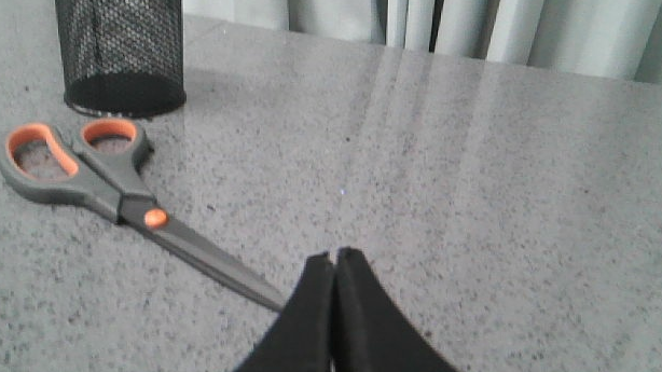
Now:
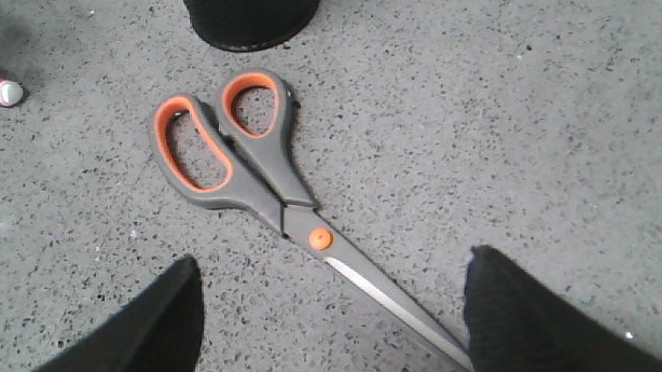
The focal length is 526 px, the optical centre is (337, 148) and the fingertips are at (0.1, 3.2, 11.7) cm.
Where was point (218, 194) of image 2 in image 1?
[56, 184]
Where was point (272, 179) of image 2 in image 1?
[116, 180]
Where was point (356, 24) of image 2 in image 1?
[214, 115]
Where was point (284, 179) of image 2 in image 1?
[128, 180]
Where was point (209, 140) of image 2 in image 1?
[59, 152]
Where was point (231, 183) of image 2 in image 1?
[73, 178]
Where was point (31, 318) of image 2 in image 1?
out of view
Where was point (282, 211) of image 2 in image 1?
[121, 199]
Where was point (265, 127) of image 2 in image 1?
[118, 152]
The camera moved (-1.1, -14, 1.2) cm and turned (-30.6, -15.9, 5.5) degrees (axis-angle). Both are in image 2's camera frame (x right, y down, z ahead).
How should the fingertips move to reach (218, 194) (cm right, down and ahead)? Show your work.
Same point in image 1: (56, 184)
Lens distortion: small
Corrected for the turn = (56, 184) rotated by (30.6, 15.9, -5.5) degrees = (199, -84)
Parallax in y = -84 − 194 = -278 px
Pixels from centre = -84 − 148 = -232 px
Depth = (focal length × move down − pixels from centre × move ahead) ÷ parallax = (526 × (-14) − (-232) × 1.2) ÷ (-278) = (-7364 − (-278.4)) ÷ (-278) = -7085.6 ÷ (-278) = 25.5 cm
Right of the camera = (x − centre x) × depth ÷ focal length = (218 − 337) × 25.5 ÷ 526 = -5.8 cm
Down from the camera = (y − centre y) × depth ÷ focal length = (194 − 148) × 25.5 ÷ 526 = 2.2 cm
Offset = (right, down, depth) − fingertips = (-5.8, 2.2, 25.5) − (0.1, 3.2, 11.7) = (-5.9, -1.0, 13.8) cm
Would the fingertips close on that exact spot? no
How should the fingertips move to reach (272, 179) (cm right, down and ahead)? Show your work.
Same point in image 1: (116, 180)
Lens distortion: small
Corrected for the turn = (116, 180) rotated by (30.6, 15.9, -5.5) degrees = (252, -98)
Parallax in y = -98 − 179 = -277 px
Pixels from centre = -98 − 148 = -246 px
Depth = (focal length × move down − pixels from centre × move ahead) ÷ parallax = (526 × (-14) − (-246) × 1.2) ÷ (-277) = (-7364 − (-295.2)) ÷ (-277) = -7068.8 ÷ (-277) = 25.5 cm
Right of the camera = (x − centre x) × depth ÷ focal length = (272 − 337) × 25.5 ÷ 526 = -3.2 cm
Down from the camera = (y − centre y) × depth ÷ focal length = (179 − 148) × 25.5 ÷ 526 = 1.5 cm
Offset = (right, down, depth) − fingertips = (-3.2, 1.5, 25.5) − (0.1, 3.2, 11.7) = (-3.3, -1.7, 13.8) cm
Would the fingertips close on that exact spot? no
